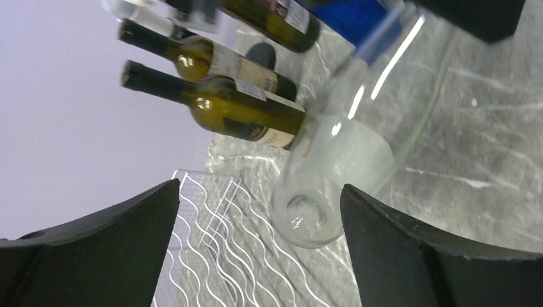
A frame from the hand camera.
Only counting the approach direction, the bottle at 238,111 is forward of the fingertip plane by 6.9 in.
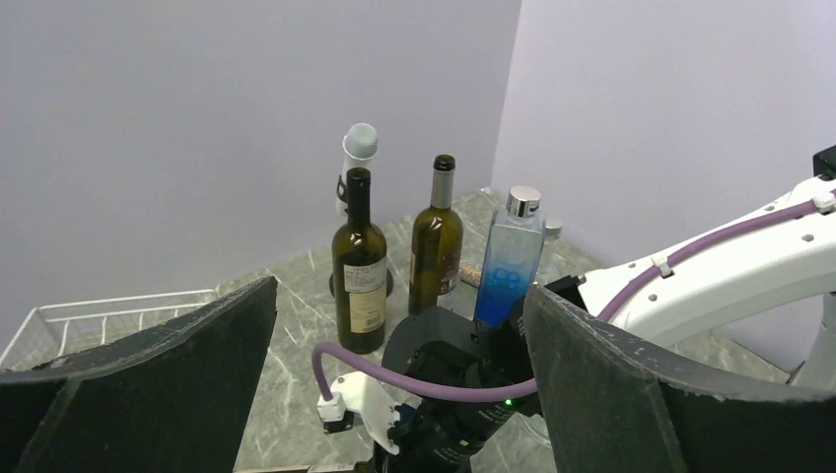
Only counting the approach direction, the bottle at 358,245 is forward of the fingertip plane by 10.2 in.
